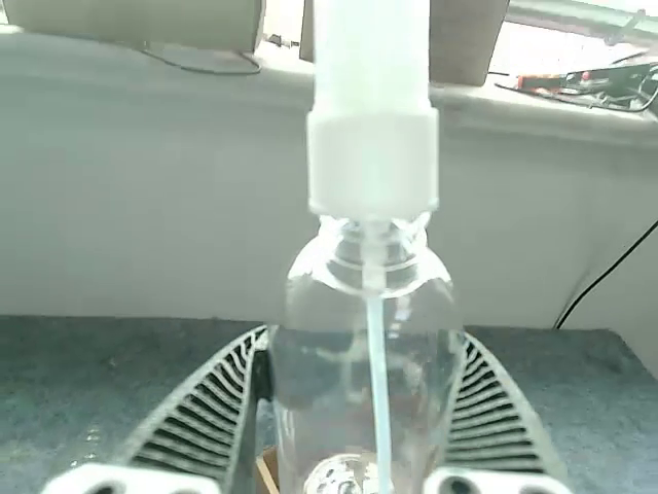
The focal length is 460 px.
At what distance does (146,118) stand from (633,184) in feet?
1.644

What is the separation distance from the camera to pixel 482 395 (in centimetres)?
9.7

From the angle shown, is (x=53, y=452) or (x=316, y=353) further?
(x=53, y=452)

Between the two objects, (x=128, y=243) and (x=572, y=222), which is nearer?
(x=128, y=243)

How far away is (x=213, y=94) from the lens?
0.382 metres

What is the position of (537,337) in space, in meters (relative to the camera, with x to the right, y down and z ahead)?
(0.240, 0.109, 0.568)

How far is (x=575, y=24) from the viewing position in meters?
0.702

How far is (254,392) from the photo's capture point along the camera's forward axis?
101 mm

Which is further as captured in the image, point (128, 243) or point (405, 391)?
point (128, 243)

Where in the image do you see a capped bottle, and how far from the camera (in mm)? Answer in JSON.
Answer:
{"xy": [339, 341], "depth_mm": 96}

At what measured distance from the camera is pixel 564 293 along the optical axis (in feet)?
1.871

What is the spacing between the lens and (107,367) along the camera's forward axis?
0.430m

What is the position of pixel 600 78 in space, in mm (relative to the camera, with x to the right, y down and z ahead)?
(265, -172, 473)

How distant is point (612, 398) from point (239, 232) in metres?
0.424

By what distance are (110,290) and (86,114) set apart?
181 millimetres

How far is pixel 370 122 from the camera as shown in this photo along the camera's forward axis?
2.77 inches

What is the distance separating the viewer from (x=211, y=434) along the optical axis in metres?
0.087
